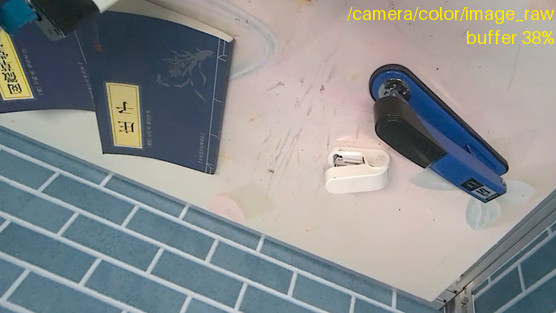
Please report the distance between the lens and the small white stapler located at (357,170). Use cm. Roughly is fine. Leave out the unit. 36
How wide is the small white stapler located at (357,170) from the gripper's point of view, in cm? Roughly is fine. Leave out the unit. 4
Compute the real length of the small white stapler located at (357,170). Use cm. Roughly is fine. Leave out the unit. 6
